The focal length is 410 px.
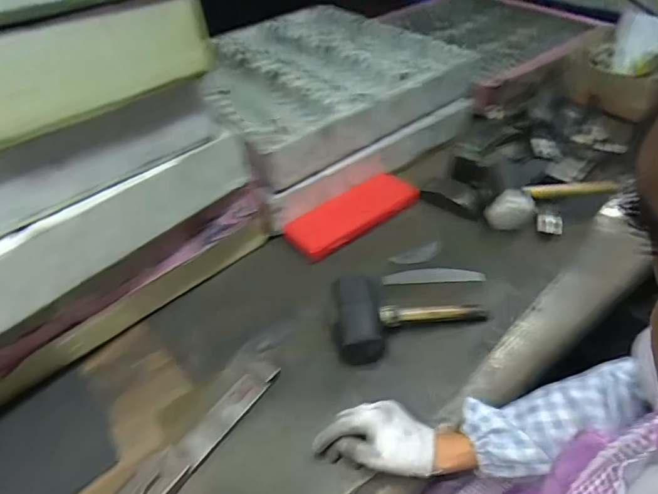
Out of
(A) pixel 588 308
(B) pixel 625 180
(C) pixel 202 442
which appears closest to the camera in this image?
(C) pixel 202 442

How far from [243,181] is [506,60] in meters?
1.091

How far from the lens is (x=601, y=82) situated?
106.1 centimetres

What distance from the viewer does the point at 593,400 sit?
41.9cm

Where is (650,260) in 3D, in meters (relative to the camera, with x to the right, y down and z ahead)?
(0.534, 0.022, 0.682)

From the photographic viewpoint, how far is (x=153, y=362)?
22.86 inches

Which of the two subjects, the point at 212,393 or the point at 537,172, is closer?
the point at 212,393

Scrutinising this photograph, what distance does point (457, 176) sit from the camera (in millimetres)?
793

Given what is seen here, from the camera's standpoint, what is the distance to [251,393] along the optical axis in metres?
0.537

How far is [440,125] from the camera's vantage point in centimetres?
92.0

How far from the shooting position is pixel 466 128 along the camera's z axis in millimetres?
990

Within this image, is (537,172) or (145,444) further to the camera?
(537,172)

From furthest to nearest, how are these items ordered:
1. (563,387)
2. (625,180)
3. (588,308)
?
1. (625,180)
2. (588,308)
3. (563,387)

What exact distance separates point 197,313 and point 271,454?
9.71 inches

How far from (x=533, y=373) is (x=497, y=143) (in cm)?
51.2

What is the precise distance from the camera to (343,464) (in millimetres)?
478

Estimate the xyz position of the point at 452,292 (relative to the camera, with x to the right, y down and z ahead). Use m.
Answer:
(0.203, 0.075, 0.673)

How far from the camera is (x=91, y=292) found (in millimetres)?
535

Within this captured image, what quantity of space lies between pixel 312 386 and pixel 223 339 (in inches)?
6.44

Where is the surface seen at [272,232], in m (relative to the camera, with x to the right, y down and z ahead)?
(-0.104, -0.026, 0.760)

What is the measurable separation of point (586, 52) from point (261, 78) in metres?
0.897

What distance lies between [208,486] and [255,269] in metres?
0.333

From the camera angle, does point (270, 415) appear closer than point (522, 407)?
No
